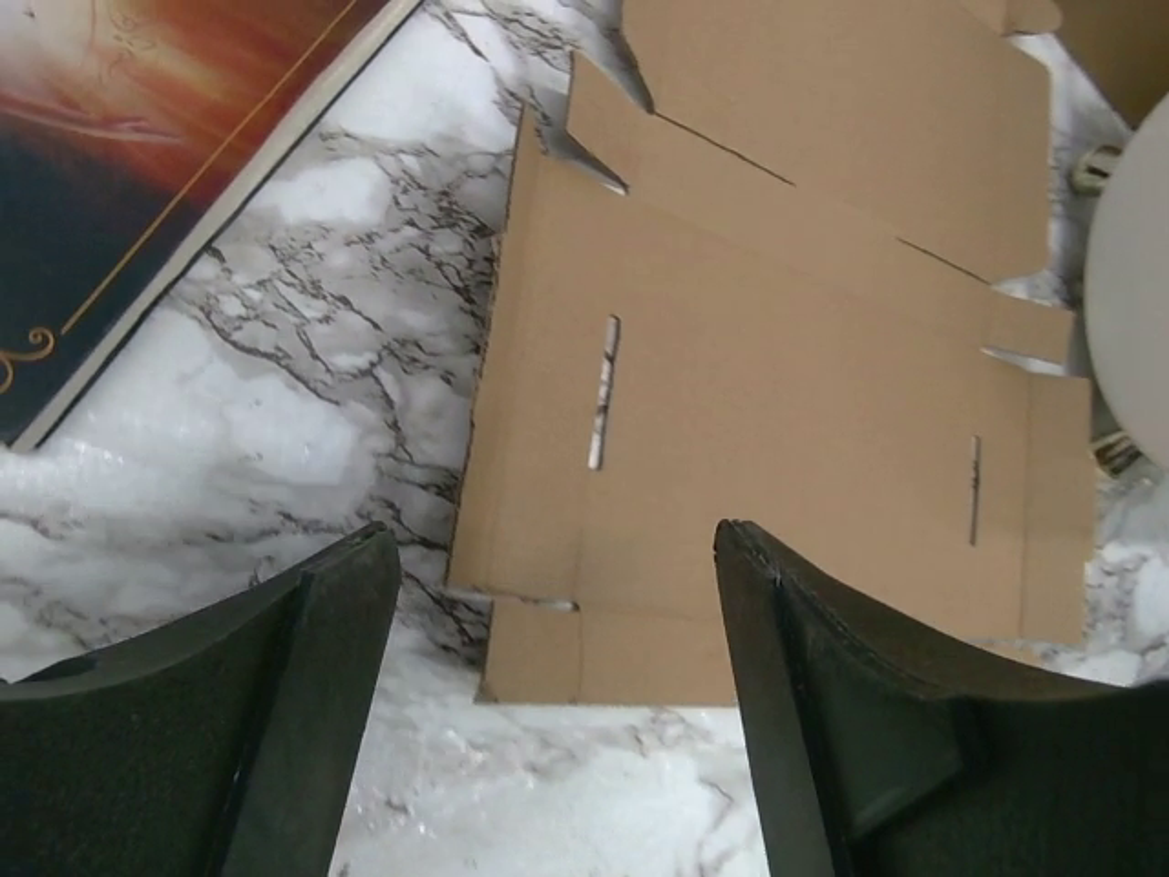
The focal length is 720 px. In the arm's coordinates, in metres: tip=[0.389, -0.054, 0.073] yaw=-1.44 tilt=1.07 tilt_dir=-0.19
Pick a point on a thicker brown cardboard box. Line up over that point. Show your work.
Thicker brown cardboard box: pixel (822, 382)
Going straight down, the gripper lands at: (465, 535)
Gap right in the image ≈ 0.144 m
Gap up in the image ≈ 0.057 m
Image right, in the arm's axes = (cos(yaw), sin(yaw)) = (cos(-1.44), sin(-1.44)) = (0.130, -0.991)
Image up, in the arm's axes = (-sin(yaw), cos(yaw)) = (0.991, 0.130)
Move = gap right × image right + gap up × image up = 0.144 × (0.130, -0.991) + 0.057 × (0.991, 0.130) = (0.075, -0.135) m
Target = tip + move = (0.389, -0.054) + (0.075, -0.135) = (0.464, -0.189) m
Length of the move = √(0.075² + (-0.135)²) = 0.154 m
Lined up already (within 0.02 m)? 0.154 ≥ 0.02, so no
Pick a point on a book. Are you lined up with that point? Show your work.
Book: pixel (148, 110)
Going straight down, the gripper lands at: (465, 535)
Gap right in the image ≈ -0.080 m
Gap up in the image ≈ 0.093 m
Image right, in the arm's axes = (cos(yaw), sin(yaw)) = (cos(-1.44), sin(-1.44)) = (0.130, -0.991)
Image up, in the arm's axes = (-sin(yaw), cos(yaw)) = (0.991, 0.130)
Move = gap right × image right + gap up × image up = -0.080 × (0.130, -0.991) + 0.093 × (0.991, 0.130) = (0.082, 0.091) m
Target = tip + move = (0.389, -0.054) + (0.082, 0.091) = (0.471, 0.037) m
Length of the move = √(0.082² + 0.091²) = 0.122 m
Lined up (within 0.02 m)? 0.122 ≥ 0.02, so no
